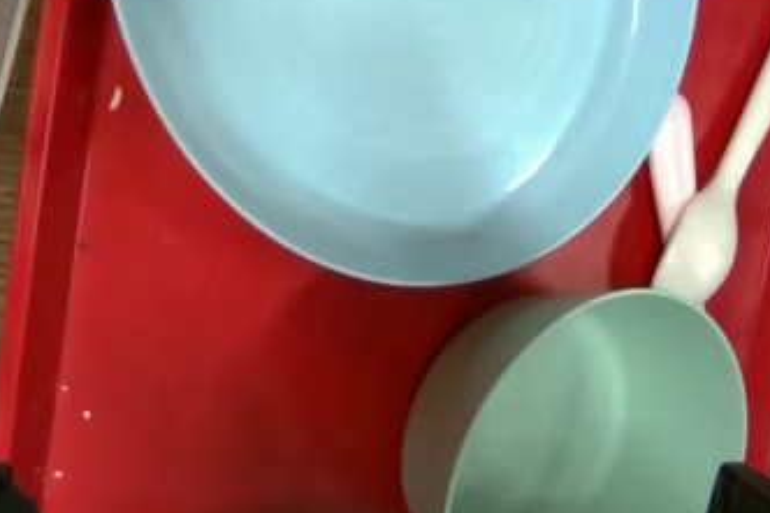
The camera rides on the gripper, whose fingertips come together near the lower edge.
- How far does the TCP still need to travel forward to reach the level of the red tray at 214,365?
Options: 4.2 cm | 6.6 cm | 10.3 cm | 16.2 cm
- 10.3 cm
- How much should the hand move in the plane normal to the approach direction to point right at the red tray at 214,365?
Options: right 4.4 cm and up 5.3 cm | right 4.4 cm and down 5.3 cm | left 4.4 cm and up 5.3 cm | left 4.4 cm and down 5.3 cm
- left 4.4 cm and down 5.3 cm
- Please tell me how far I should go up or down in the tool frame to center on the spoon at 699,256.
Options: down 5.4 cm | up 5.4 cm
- down 5.4 cm
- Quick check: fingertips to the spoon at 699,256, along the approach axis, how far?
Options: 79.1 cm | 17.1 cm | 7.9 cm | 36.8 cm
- 17.1 cm
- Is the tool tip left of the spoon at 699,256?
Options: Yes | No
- Yes
